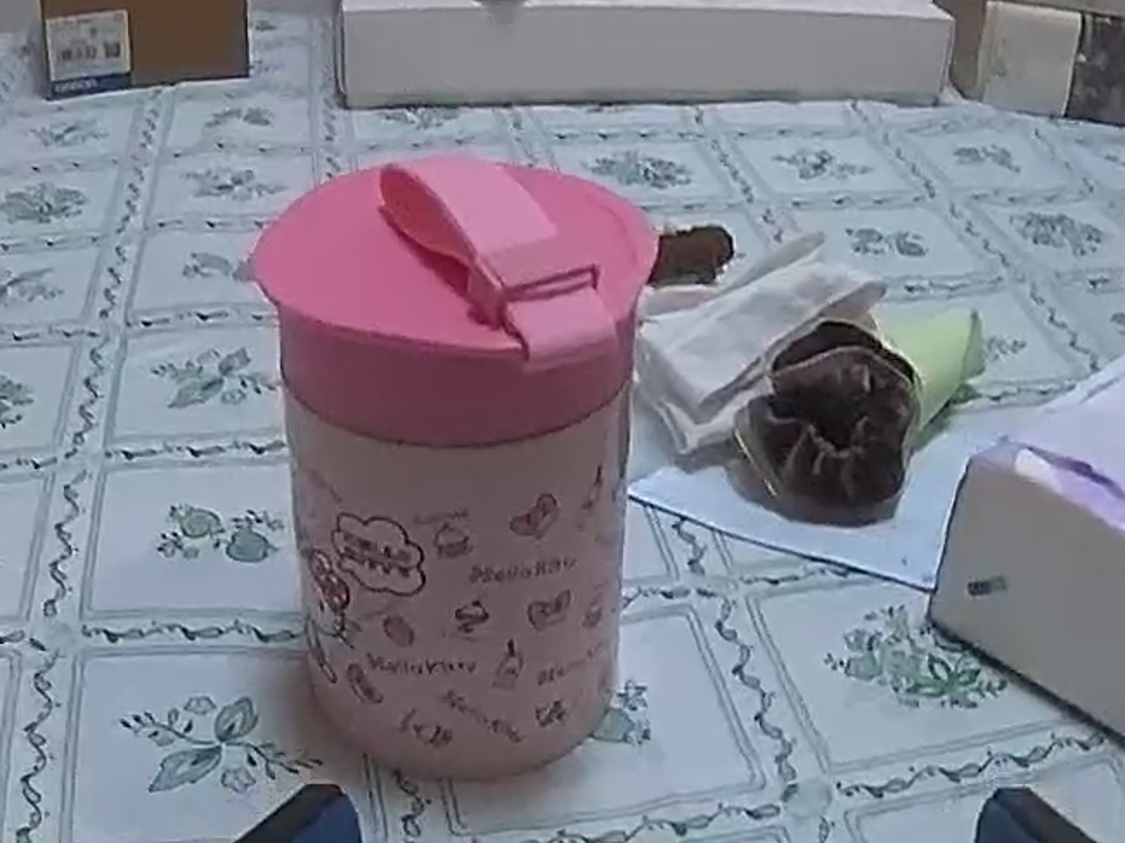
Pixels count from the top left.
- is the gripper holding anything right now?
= no, its jaws are open and not holding anything.
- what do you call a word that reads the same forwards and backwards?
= a palindrome
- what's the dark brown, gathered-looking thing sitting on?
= a flat light blue sheet
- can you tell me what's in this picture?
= a pink hello kitty cup with a strap on its lid stands on a floral tablecloth, with a dark brown gathered item, some wrappers and a few boxes around it.
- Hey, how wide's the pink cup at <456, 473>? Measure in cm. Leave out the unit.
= 7.8
